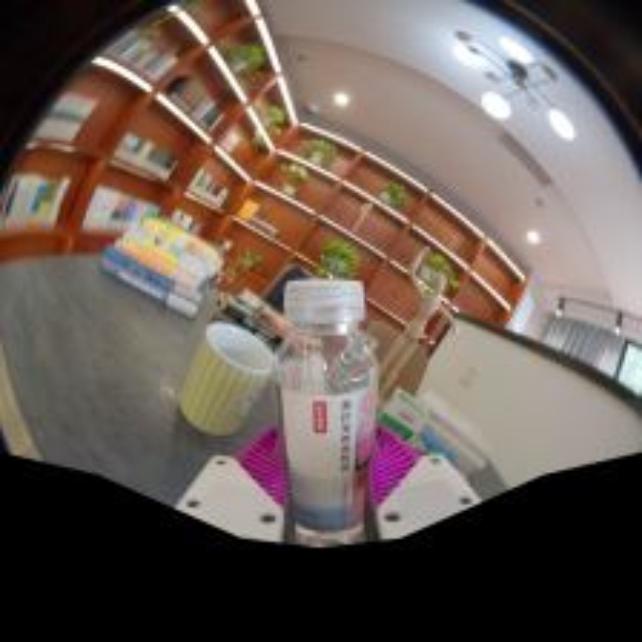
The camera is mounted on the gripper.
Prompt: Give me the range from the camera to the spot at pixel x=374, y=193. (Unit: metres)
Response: 2.319 m

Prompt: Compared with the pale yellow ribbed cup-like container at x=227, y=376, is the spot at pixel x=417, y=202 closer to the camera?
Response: no

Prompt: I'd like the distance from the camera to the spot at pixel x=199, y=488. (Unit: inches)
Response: 2.6 in

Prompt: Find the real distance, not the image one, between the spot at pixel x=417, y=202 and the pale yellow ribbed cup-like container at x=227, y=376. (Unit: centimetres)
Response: 268.1 cm

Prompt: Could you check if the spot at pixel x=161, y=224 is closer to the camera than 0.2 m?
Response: no

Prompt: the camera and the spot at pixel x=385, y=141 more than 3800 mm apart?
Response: no

